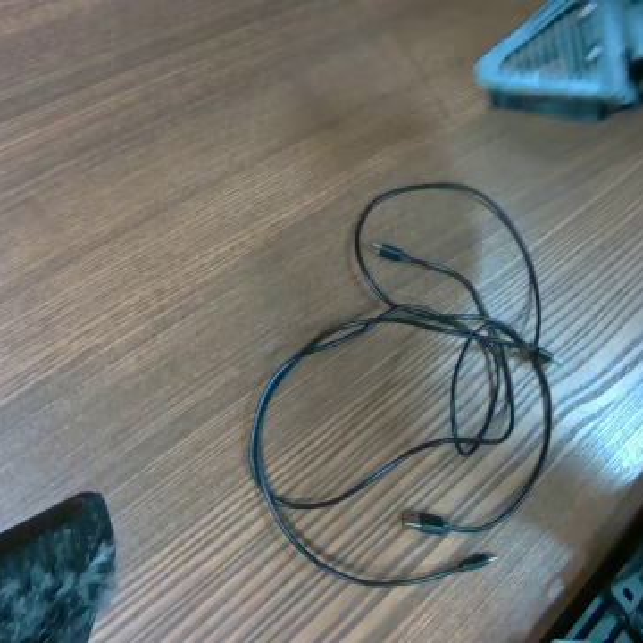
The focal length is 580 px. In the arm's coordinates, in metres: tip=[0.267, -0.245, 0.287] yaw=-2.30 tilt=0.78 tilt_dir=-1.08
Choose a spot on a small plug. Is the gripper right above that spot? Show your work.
Small plug: at (422, 520)
Where the gripper would land: (243, 488)
Error right in the picture ≈ 0.124 m
Error up in the picture ≈ -0.020 m
Picture right, in the arm's axes = (cos(yaw), sin(yaw)) = (cos(-2.30), sin(-2.30)) = (-0.666, -0.746)
Picture up, in the arm's axes = (-sin(yaw), cos(yaw)) = (0.746, -0.666)
Move = error right * picture right + error up * picture up = 0.124 * (-0.666, -0.746) + (-0.020) * (0.746, -0.666) = (-0.098, -0.079) m
New position = tip + move = (0.267, -0.245) + (-0.098, -0.079) = (0.169, -0.324) m
Distance to move = sqrt((-0.098)^2 + (-0.079)^2) = 0.126 m
Lined up (within 0.02 m)? 0.126 >= 0.02, so no
